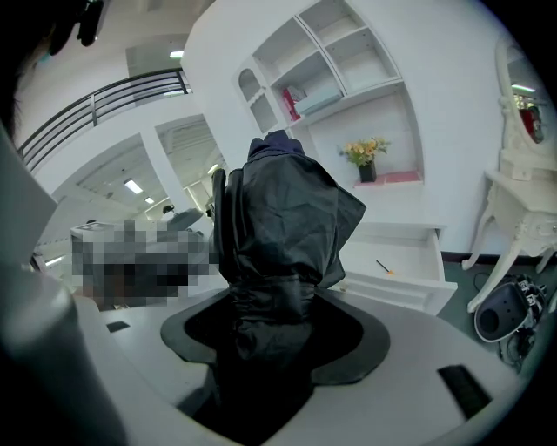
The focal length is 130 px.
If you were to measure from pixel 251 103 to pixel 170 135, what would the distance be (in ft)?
6.285

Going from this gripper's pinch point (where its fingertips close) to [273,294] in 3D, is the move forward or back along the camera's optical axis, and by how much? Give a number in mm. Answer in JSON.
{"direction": "back", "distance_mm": 21}

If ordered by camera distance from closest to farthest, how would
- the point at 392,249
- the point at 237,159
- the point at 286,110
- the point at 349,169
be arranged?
the point at 392,249 < the point at 286,110 < the point at 349,169 < the point at 237,159

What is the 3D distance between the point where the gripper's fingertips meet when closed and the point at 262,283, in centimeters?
2.2

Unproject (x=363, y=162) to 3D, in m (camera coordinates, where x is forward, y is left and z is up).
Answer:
(0.626, -0.483, 0.344)

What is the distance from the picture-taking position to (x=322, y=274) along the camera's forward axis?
0.096 metres

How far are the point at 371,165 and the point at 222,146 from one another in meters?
1.911

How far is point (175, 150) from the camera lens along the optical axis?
2168 millimetres

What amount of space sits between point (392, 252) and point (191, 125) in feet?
9.285

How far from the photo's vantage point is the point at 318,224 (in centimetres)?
10.2

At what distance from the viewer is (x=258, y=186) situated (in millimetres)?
98

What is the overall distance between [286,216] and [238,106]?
1710 mm

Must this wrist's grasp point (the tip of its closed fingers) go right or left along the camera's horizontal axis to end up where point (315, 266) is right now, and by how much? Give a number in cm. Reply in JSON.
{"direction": "right", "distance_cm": 3.6}

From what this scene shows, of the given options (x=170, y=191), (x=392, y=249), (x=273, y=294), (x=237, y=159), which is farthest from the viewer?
(x=237, y=159)

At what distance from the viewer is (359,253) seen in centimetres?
50.7

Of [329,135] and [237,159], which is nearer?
[329,135]

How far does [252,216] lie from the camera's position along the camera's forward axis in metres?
0.098

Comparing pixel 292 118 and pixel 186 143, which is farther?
pixel 186 143

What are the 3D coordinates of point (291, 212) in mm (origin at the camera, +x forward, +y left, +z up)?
(99, -10, 9)

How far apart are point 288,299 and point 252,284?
0.089 feet

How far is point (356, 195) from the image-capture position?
0.680 metres

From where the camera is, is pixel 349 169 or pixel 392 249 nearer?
pixel 392 249

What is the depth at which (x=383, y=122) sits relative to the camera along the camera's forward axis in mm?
563

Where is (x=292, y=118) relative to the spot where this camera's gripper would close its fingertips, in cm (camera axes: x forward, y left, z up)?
(66.9, -11.4, 78.3)

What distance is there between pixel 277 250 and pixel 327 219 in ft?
0.158

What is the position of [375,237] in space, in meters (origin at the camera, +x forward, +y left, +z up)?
(0.514, -0.442, -0.062)

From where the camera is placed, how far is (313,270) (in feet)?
0.313
